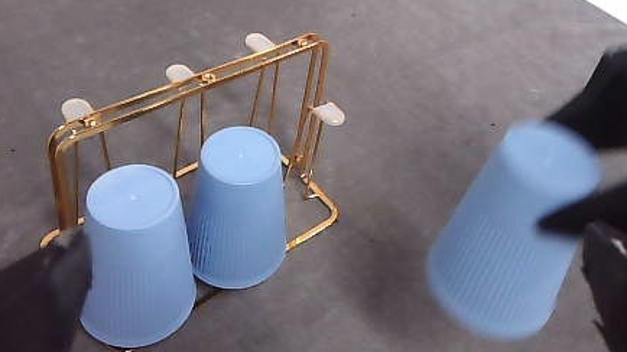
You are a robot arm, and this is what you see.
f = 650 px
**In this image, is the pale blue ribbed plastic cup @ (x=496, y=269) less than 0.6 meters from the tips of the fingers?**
Yes.

